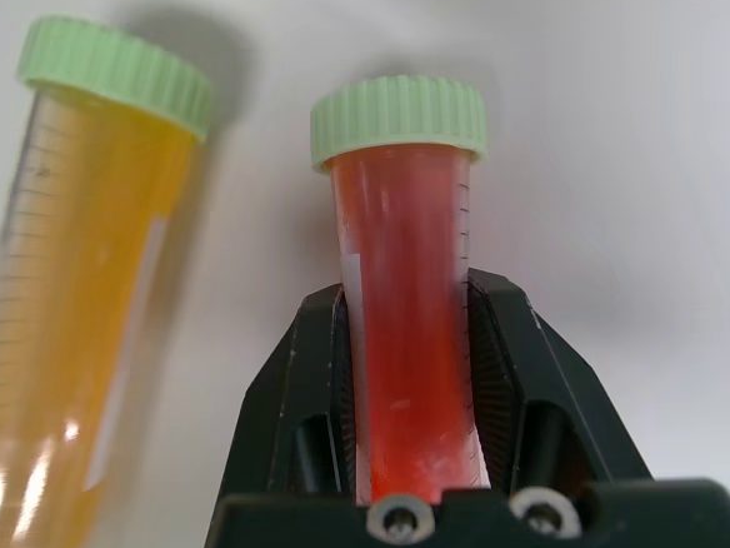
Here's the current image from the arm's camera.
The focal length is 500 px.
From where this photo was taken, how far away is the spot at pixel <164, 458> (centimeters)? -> The camera sees the spot at pixel <164, 458> at a depth of 11.3 centimeters.
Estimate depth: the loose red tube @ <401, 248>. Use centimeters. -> Along the camera's viewing axis, the loose red tube @ <401, 248> is 8.2 centimeters out.
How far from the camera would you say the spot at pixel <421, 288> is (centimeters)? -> The camera is separated from the spot at pixel <421, 288> by 8.3 centimeters.
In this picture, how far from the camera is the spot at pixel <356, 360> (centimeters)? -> In camera coordinates, the spot at pixel <356, 360> has a depth of 8.8 centimeters.
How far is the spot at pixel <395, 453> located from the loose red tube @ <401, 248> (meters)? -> Measured in 3D, the distance from the spot at pixel <395, 453> to the loose red tube @ <401, 248> is 0.036 meters.
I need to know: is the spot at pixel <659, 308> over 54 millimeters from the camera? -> Yes.
